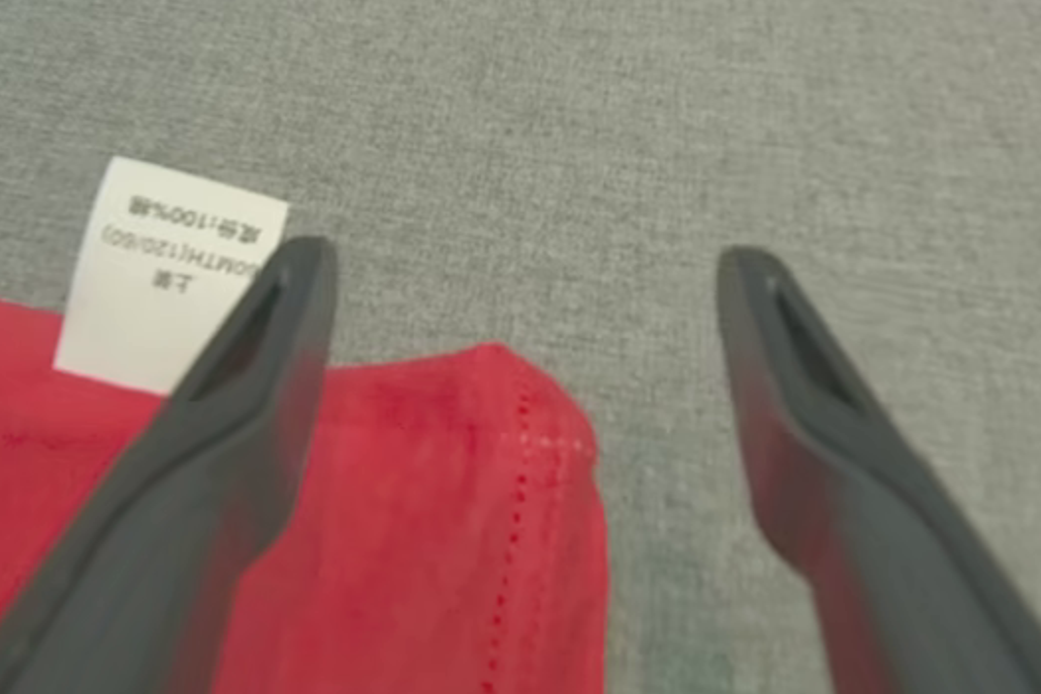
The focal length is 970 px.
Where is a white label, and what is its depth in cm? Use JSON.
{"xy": [185, 234], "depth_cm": 13.4}
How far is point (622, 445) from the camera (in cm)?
13.9
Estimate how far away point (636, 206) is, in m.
0.17
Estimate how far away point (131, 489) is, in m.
0.07
